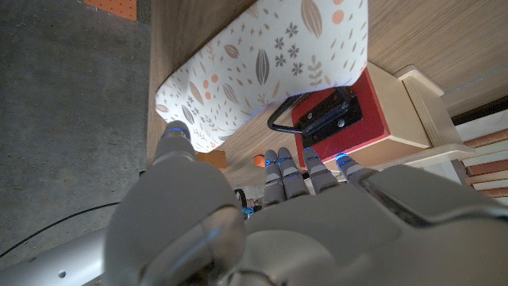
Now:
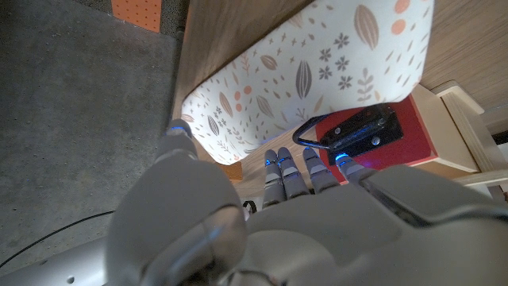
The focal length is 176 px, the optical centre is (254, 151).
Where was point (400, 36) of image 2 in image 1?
[341, 26]
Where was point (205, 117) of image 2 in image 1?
[179, 106]
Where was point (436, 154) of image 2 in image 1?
[389, 132]
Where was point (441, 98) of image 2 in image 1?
[402, 81]
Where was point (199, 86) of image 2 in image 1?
[170, 77]
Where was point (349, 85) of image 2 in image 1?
[301, 71]
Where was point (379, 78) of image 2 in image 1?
[327, 64]
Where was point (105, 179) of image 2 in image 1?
[89, 176]
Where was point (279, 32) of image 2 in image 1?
[239, 22]
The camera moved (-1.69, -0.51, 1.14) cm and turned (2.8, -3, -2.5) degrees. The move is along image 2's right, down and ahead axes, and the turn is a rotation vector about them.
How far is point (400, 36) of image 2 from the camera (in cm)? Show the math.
In image 1: (341, 26)
Lens distortion: small, but non-square pixels can throw off triangulation
Estimated depth ≈ 8.9 cm
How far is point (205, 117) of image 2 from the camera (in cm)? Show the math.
In image 1: (179, 106)
Lens distortion: small
Corrected for the turn = (179, 106) rotated by (-2.8, 3, 2.5) degrees = (192, 113)
Shift in x = 192 − 205 = -13 px
Pixels from centre = 192 − 254 = -62 px
Depth = (focal length × move right − pixels from centre × move ahead) ÷ shift = (176 × (-1.69) − (-62) × 1.14) ÷ (-13) = (-297.44 − (-70.68)) ÷ (-13) = -226.76 ÷ (-13) = 17.4 cm
